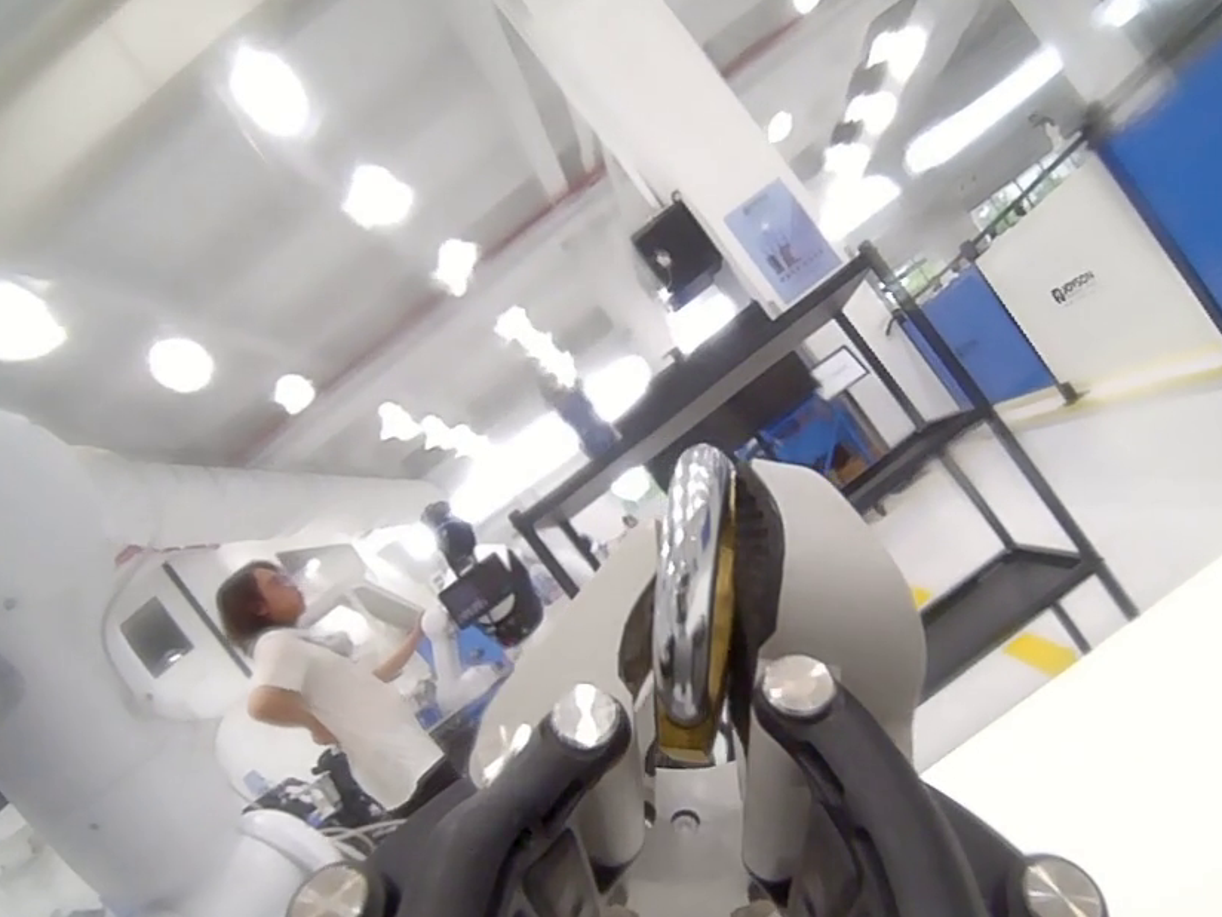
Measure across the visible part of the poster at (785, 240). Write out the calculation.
Actual size ≈ 29.2 cm
Opposite edges: (753, 263), (813, 222)
Size in the image = sqrt((813 - 753)^2 + (263 - 222)^2) = 73 px
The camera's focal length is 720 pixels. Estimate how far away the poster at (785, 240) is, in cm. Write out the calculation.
Distance = focal length * actual size / size in the image = 720 * 29.2 / 73 = 288.0 cm
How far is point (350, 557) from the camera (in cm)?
555.2
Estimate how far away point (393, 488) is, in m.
5.847
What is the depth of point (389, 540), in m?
5.707
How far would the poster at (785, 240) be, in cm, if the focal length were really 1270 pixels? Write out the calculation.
Distance = focal length * actual size / size in the image = 1270 * 29.2 / 73 = 508.0 cm
